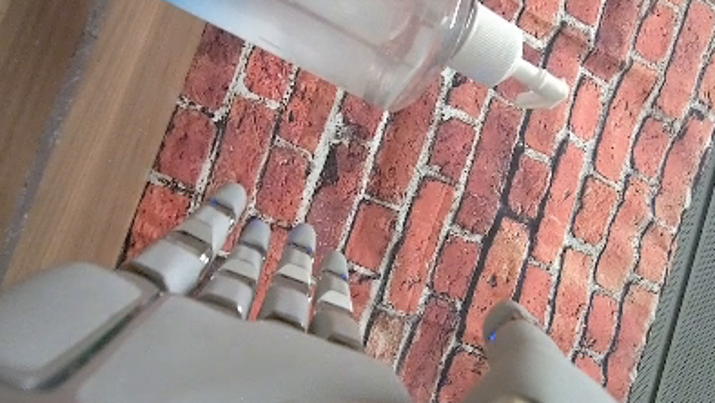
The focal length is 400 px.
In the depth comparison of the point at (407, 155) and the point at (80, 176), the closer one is the point at (80, 176).
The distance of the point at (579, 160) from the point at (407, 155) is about 28.9 cm.
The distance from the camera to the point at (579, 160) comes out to 65.8 cm.
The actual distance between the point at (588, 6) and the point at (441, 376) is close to 57.4 cm.
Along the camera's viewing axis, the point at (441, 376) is 60.4 cm out.
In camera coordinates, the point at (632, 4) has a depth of 67.4 cm.
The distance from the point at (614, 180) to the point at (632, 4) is 25.7 cm.
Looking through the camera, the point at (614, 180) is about 67.6 cm away.
